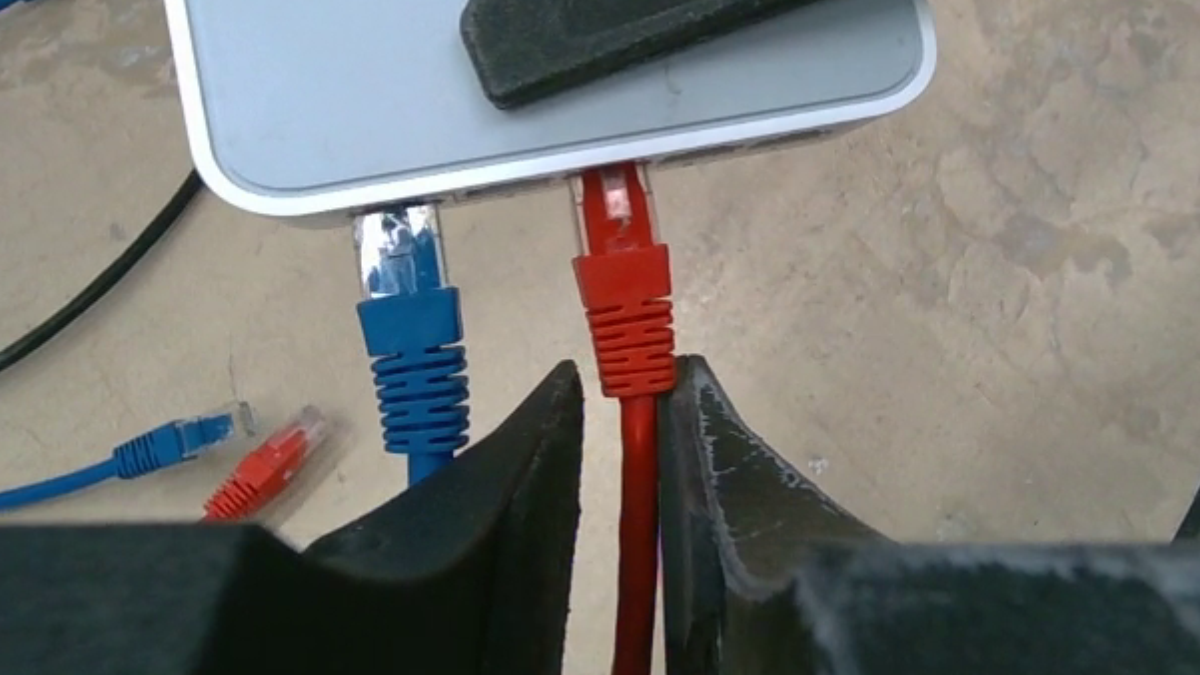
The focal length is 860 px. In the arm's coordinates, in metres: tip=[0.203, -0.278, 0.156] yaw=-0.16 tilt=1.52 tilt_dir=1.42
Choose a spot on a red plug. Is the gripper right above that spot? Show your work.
Red plug: pixel (274, 462)
Going straight down, the gripper lands at: (632, 370)
Gap right in the image ~ -0.130 m
Gap up in the image ~ 0.039 m (measured parallel to the ground, though from here the point appears below the landing spot)
Image right, in the arm's axes = (cos(yaw), sin(yaw)) = (cos(-0.16), sin(-0.16)) = (0.987, -0.159)
Image up, in the arm's axes = (-sin(yaw), cos(yaw)) = (0.159, 0.987)
Move = gap right * image right + gap up * image up = -0.130 * (0.987, -0.159) + 0.039 * (0.159, 0.987) = (-0.122, 0.059) m
Goal = tip + move = (0.203, -0.278) + (-0.122, 0.059) = (0.081, -0.219) m
Distance to move = sqrt((-0.122)**2 + 0.059**2) = 0.136 m
Lined up (within 0.02 m)? 0.136 >= 0.02, so no
